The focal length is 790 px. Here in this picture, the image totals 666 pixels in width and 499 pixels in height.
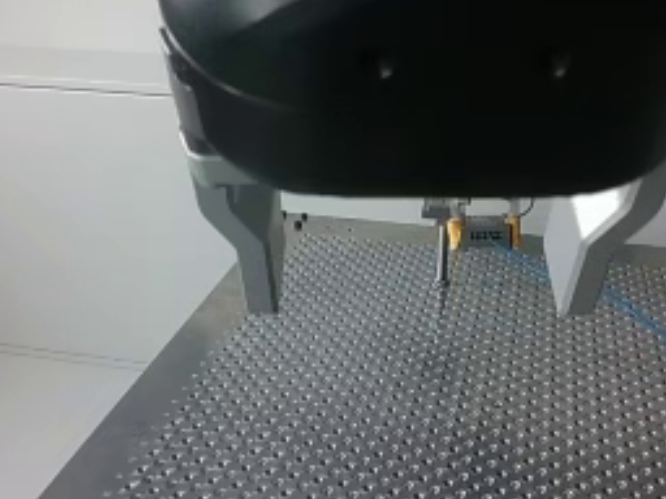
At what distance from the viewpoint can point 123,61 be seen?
1.76 metres

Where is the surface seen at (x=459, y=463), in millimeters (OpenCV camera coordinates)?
(102, 174, 634)

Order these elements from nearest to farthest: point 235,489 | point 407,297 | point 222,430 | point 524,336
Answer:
point 235,489 → point 222,430 → point 524,336 → point 407,297

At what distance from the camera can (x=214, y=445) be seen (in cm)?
66.0

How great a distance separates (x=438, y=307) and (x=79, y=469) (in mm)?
403

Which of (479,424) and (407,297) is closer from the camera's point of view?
(479,424)

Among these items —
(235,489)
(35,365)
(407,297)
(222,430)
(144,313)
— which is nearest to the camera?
(235,489)

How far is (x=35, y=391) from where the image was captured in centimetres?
191.6

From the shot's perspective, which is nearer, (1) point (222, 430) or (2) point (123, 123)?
(1) point (222, 430)

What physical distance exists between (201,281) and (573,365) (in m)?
1.17

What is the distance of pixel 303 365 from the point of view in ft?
2.50

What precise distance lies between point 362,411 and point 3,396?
4.807ft

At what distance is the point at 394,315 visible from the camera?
2.773 feet

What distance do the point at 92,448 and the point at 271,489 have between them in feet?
0.53

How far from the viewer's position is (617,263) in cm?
94.6

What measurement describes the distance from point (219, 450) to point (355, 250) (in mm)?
391

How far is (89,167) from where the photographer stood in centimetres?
172.1

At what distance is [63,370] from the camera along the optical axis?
2.00 metres

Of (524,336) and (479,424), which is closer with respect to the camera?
(479,424)

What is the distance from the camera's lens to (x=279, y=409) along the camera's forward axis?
0.70 m

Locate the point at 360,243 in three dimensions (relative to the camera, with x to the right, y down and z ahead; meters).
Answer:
(0.035, -0.008, 1.007)

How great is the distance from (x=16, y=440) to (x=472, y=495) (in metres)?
1.43

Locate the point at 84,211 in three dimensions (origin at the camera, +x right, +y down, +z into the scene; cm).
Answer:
(-55.1, -8.4, 178.0)
